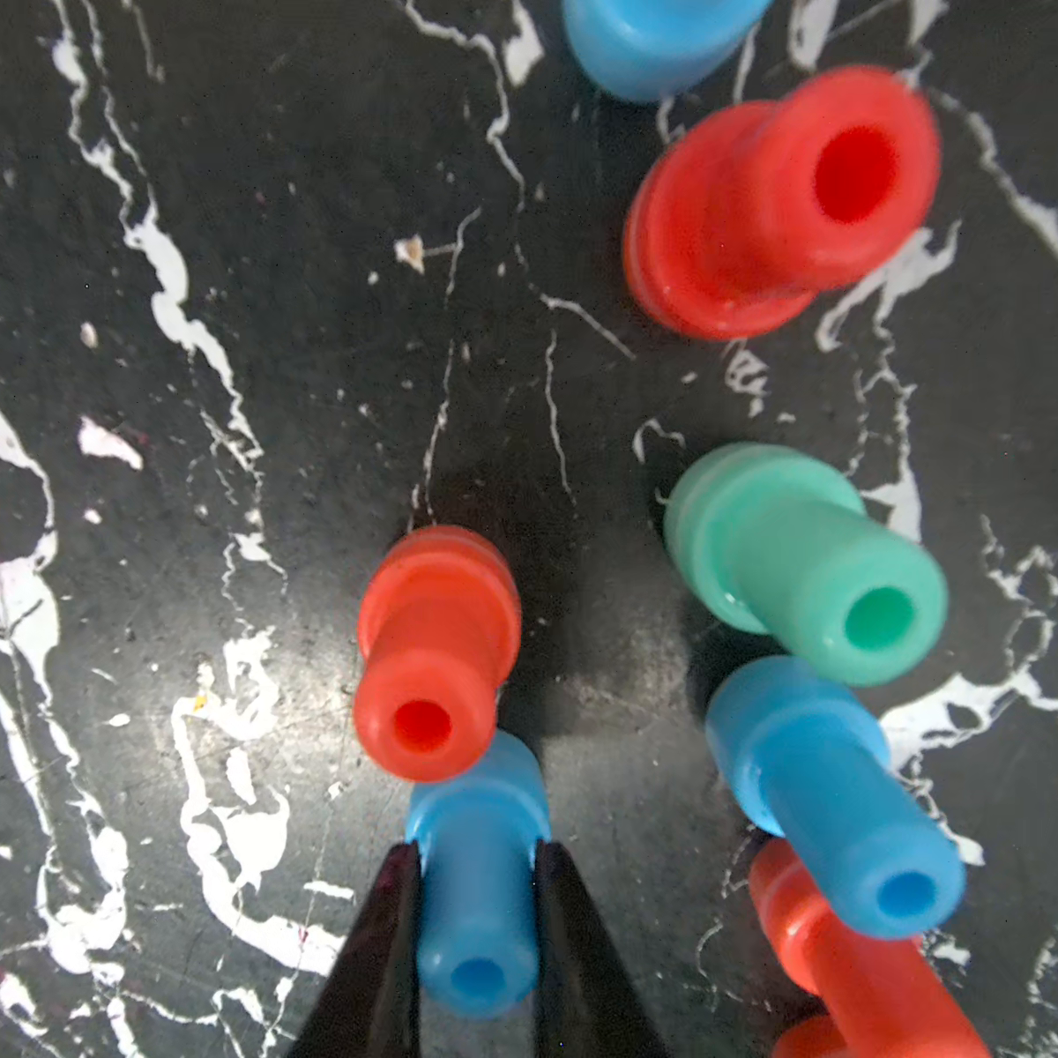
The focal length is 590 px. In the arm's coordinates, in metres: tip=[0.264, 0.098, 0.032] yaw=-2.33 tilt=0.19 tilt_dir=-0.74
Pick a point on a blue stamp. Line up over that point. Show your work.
Blue stamp: at (477, 924)
Going straight down, the gripper lands at: (486, 873)
Offset right in the image ≈ -0.002 m
Offset up in the image ≈ 0.004 m
Image right, in the arm's axes = (cos(yaw), sin(yaw)) = (cos(-2.33), sin(-2.33)) = (-0.688, -0.725)
Image up, in the arm's axes = (-sin(yaw), cos(yaw)) = (0.725, -0.688)
Move = offset right * image right + offset up * image up = -0.002 * (-0.688, -0.725) + 0.004 * (0.725, -0.688) = (0.004, -0.001) m
New position = tip + move = (0.264, 0.098) + (0.004, -0.001) = (0.268, 0.097) m
Distance to move = sqrt(0.004^2 + (-0.001)^2) = 0.004 m
Lined up to begin with (within 0.02 m)? 0.004 < 0.02, so yes
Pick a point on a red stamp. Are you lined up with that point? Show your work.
Red stamp: at (435, 651)
Going straight down, the gripper lands at: (486, 873)
Offset right in the image ≈ -0.007 m
Offset up in the image ≈ 0.043 m
Image right, in the arm's axes = (cos(yaw), sin(yaw)) = (cos(-2.33), sin(-2.33)) = (-0.688, -0.725)
Image up, in the arm's axes = (-sin(yaw), cos(yaw)) = (0.725, -0.688)
Move = offset right * image right + offset up * image up = -0.007 * (-0.688, -0.725) + 0.043 * (0.725, -0.688) = (0.036, -0.025) m
New position = tip + move = (0.264, 0.098) + (0.036, -0.025) = (0.300, 0.073) m
Distance to move = sqrt(0.036^2 + (-0.025)^2) = 0.044 m
Lined up (within 0.02 m)? 0.044 >= 0.02, so no
